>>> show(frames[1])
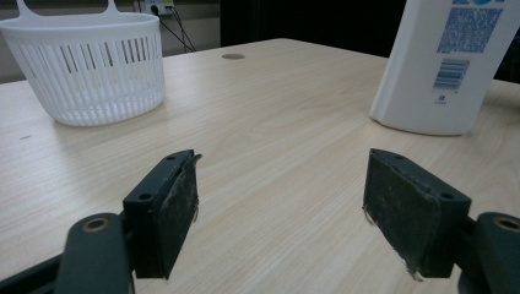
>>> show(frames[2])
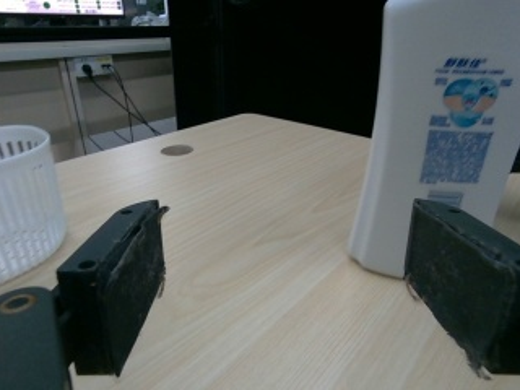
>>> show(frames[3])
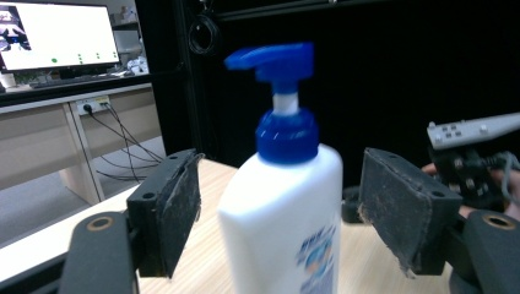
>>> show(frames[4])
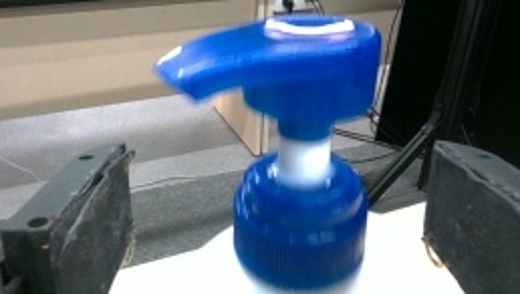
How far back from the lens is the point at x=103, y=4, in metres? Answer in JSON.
{"estimate_m": 1.314}
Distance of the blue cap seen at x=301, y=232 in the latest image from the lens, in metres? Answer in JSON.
{"estimate_m": 0.108}
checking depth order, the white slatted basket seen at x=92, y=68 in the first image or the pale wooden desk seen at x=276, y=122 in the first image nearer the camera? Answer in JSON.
{"estimate": "white slatted basket"}
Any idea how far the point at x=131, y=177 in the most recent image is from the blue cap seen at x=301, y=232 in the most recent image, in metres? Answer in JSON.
{"estimate_m": 1.661}
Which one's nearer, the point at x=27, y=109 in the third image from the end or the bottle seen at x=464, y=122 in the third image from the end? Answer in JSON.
{"estimate": "bottle seen at x=464, y=122 in the third image from the end"}
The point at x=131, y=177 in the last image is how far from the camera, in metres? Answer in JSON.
{"estimate_m": 1.687}
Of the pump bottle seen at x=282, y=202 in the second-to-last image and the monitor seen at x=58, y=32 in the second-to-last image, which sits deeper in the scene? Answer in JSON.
{"estimate": "monitor"}
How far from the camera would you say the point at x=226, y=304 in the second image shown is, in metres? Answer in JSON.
{"estimate_m": 0.255}
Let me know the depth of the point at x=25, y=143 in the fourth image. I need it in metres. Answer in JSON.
{"estimate_m": 1.870}
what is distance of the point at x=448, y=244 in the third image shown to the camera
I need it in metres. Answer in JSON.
{"estimate_m": 0.067}
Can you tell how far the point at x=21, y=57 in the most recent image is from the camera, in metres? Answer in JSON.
{"estimate_m": 1.275}
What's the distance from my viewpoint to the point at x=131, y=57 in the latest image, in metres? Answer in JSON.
{"estimate_m": 1.428}
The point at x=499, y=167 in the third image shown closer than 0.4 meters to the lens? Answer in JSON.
{"estimate": true}
